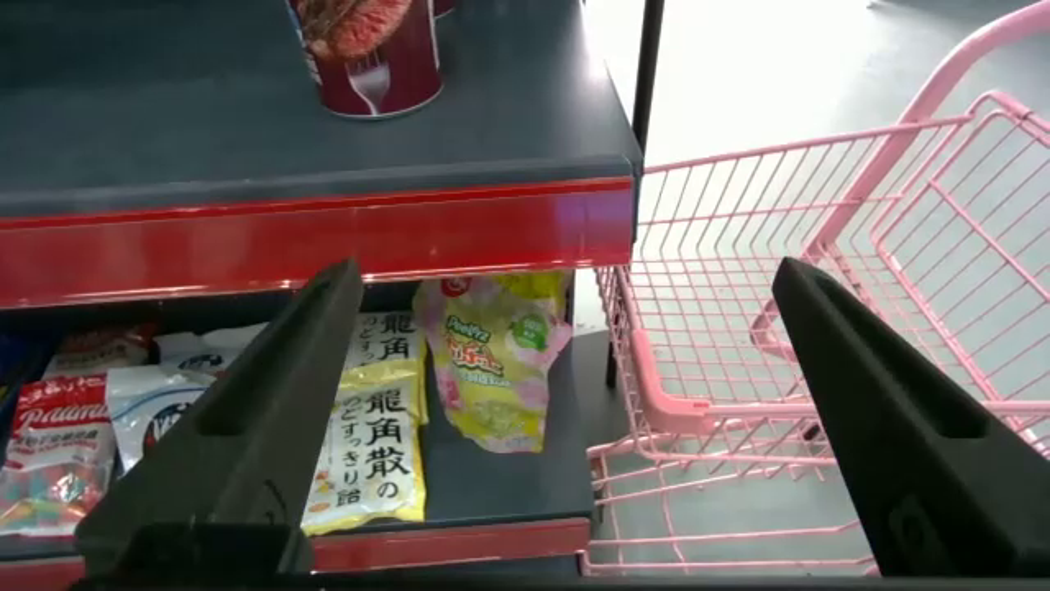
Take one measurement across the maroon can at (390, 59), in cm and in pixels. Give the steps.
Real size ≈ 5.7 cm
Edges: (307, 59), (437, 59)
Size in the image = 437 − 307 = 130 px
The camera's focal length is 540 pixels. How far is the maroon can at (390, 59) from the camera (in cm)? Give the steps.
Depth = focal length × real size ÷ size in the image = 540 × 5.7 ÷ 130 = 23.7 cm
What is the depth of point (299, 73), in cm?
27.7
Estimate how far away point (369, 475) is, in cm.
50.9
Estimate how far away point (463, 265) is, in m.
0.235
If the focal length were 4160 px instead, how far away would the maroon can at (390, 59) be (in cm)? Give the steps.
Depth = focal length × real size ÷ size in the image = 4160 × 5.7 ÷ 130 = 182.4 cm
